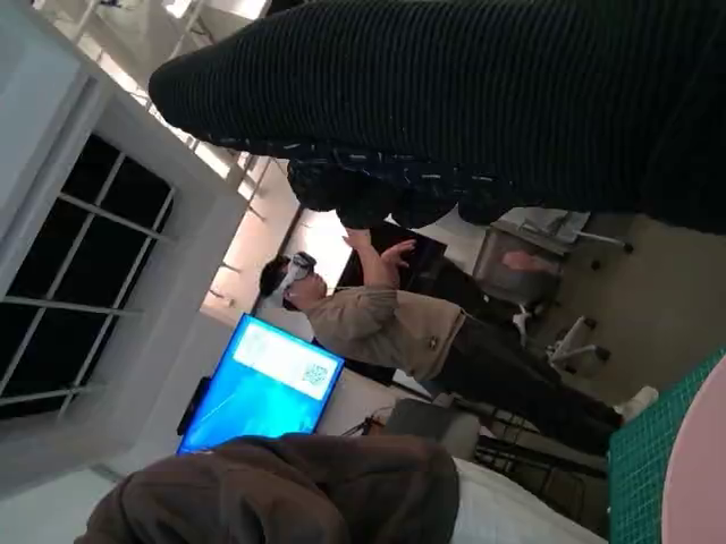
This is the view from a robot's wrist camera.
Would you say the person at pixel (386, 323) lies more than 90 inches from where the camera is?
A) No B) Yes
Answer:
A)
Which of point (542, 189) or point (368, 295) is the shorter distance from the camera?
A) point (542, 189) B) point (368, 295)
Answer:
A)
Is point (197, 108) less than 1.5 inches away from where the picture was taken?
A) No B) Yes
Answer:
A)
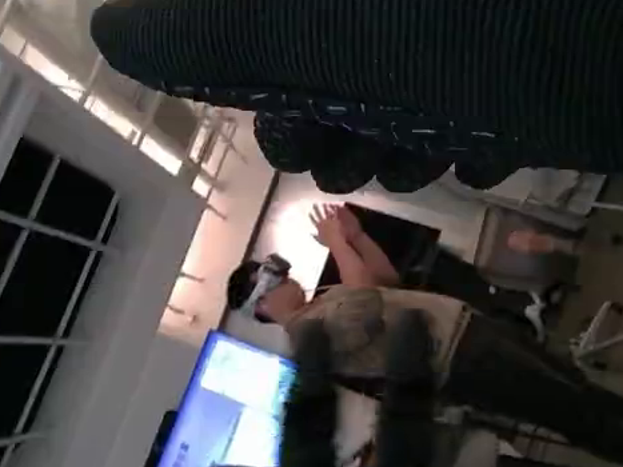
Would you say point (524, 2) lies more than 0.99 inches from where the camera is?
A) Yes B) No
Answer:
A)
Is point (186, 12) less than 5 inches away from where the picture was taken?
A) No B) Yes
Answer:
B)
